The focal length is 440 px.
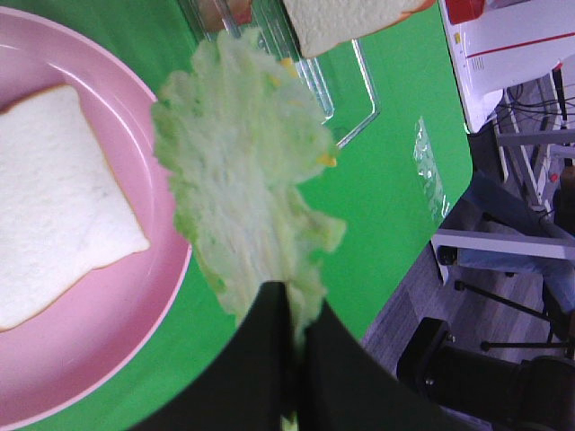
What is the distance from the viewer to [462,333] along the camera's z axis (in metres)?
2.353

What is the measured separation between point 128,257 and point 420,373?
378mm

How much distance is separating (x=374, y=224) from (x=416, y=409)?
1.472 ft

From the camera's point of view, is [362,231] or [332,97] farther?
[362,231]

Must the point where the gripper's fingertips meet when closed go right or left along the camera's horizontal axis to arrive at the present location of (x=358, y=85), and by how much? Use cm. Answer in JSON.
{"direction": "right", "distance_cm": 6.8}

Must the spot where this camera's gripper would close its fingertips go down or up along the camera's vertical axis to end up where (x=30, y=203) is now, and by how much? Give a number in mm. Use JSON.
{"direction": "up", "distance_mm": 28}

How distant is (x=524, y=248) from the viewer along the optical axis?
5.808 ft

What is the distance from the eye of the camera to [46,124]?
0.783ft

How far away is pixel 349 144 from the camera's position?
0.469 meters

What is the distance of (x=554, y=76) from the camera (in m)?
2.958

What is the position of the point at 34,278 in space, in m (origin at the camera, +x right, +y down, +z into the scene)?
(-0.131, 0.043, 0.233)

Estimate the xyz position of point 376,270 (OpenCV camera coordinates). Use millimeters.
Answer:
(105, 86, 511)

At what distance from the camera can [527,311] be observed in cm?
237.9

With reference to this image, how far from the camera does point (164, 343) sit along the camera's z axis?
319 mm

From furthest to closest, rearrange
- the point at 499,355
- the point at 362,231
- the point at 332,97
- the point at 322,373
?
the point at 499,355
the point at 362,231
the point at 332,97
the point at 322,373

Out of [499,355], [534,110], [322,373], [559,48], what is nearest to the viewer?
[322,373]

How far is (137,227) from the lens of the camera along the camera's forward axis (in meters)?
0.277

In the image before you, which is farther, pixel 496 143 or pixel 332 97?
pixel 496 143

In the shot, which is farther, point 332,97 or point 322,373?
point 332,97

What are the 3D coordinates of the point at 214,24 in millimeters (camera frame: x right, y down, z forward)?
(-50, -120, 313)

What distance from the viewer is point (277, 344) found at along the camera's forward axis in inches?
3.40

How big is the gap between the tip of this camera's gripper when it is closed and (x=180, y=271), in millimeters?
181

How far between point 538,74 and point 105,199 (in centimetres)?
169.1

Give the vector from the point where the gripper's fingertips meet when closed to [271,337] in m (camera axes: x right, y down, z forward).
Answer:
(-0.003, -0.004, -0.034)

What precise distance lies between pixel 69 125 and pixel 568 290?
7.028 feet

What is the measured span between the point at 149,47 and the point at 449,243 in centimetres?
205.7

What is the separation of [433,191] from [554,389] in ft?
0.867
